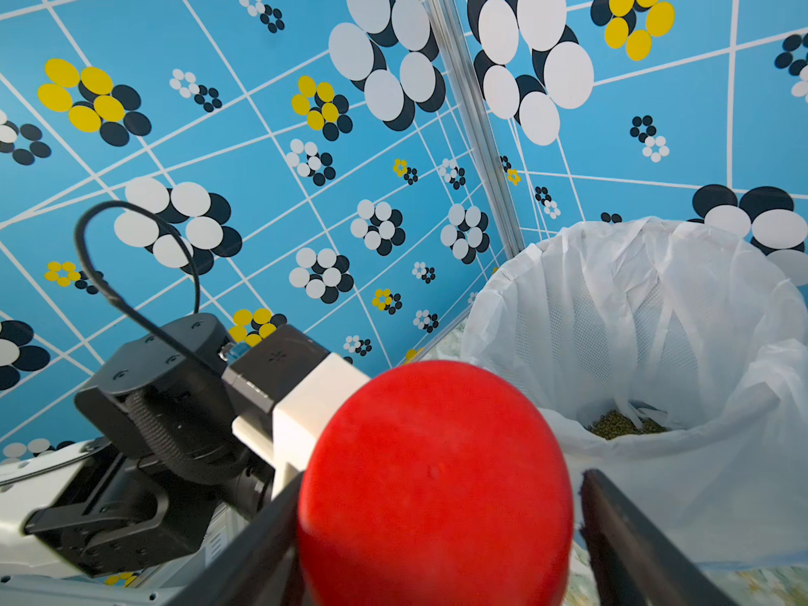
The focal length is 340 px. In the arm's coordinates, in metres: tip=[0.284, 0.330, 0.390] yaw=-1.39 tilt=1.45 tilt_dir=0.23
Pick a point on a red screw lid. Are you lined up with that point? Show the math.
Red screw lid: pixel (435, 488)
Where the gripper would land if lowered straight down: (442, 489)
Gap right in the picture: about 0.006 m, after correcting for the viewing angle (in raw pixels, the point is left of the landing spot)
Gap up in the picture: about -0.011 m
Picture right, in the arm's axes = (cos(yaw), sin(yaw)) = (cos(-1.39), sin(-1.39)) = (0.180, -0.984)
Picture up, in the arm's axes = (-sin(yaw), cos(yaw)) = (0.984, 0.180)
Move = gap right * picture right + gap up * picture up = 0.006 * (0.180, -0.984) + (-0.011) * (0.984, 0.180) = (-0.010, -0.008) m
Target = tip + move = (0.284, 0.330) + (-0.010, -0.008) = (0.274, 0.322) m
Length of the move = sqrt((-0.010)^2 + (-0.008)^2) = 0.013 m
Lined up (within 0.02 m)? 0.013 < 0.02, so yes
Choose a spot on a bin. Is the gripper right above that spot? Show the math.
Bin: pixel (644, 294)
Where the gripper would land if lowered straight down: (442, 489)
Gap right in the picture: about 0.161 m
Gap up in the picture: about 0.245 m
Picture right, in the arm's axes = (cos(yaw), sin(yaw)) = (cos(-1.39), sin(-1.39)) = (0.180, -0.984)
Picture up, in the arm's axes = (-sin(yaw), cos(yaw)) = (0.984, 0.180)
Move = gap right * picture right + gap up * picture up = 0.161 * (0.180, -0.984) + 0.245 * (0.984, 0.180) = (0.270, -0.114) m
Target = tip + move = (0.284, 0.330) + (0.270, -0.114) = (0.554, 0.216) m
Length of the move = sqrt(0.270^2 + (-0.114)^2) = 0.293 m
Lined up (within 0.02 m)? 0.293 >= 0.02, so no
